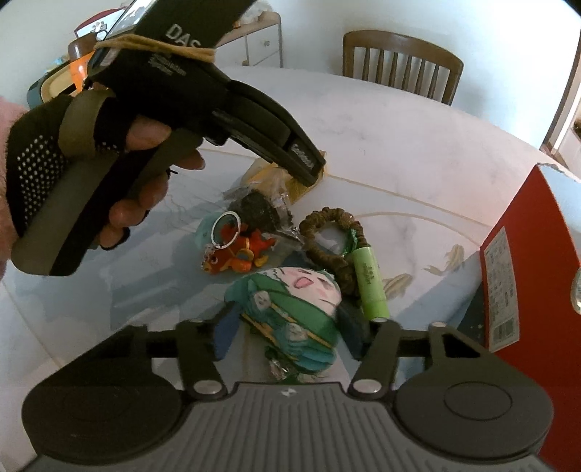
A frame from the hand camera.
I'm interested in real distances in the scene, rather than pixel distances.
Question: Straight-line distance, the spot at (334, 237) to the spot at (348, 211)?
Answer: Best guess: 35 millimeters.

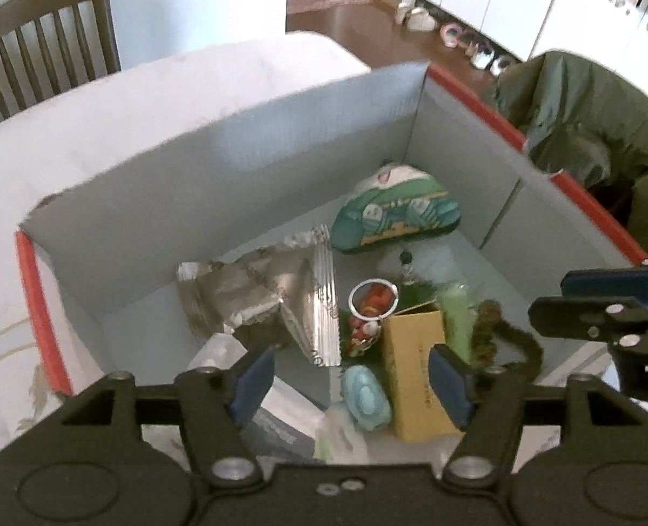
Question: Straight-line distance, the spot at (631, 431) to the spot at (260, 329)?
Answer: Best guess: 181 millimeters.

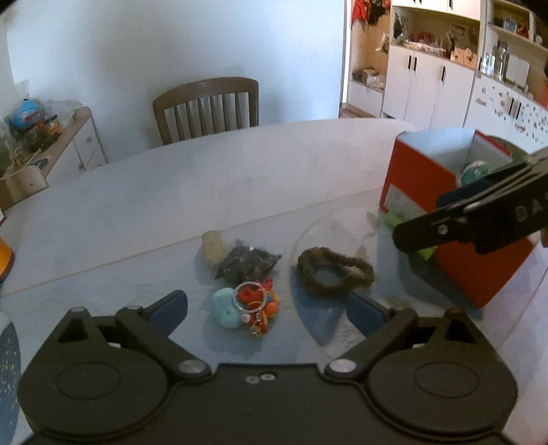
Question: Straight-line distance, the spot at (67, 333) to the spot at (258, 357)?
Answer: Best guess: 168 millimeters.

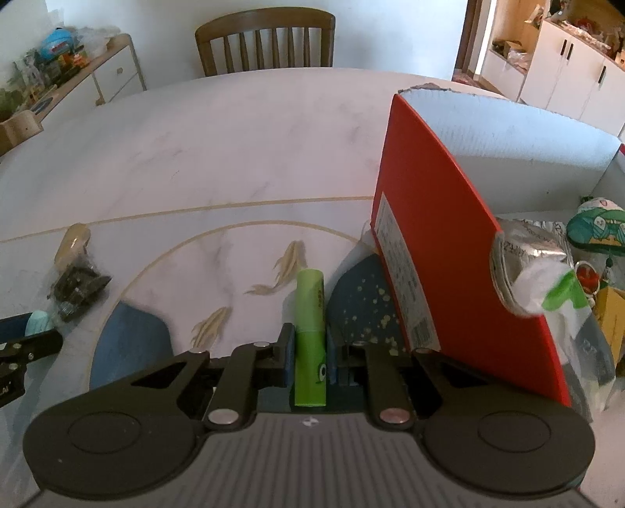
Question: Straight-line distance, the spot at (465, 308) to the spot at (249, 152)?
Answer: Best guess: 238 millimeters.

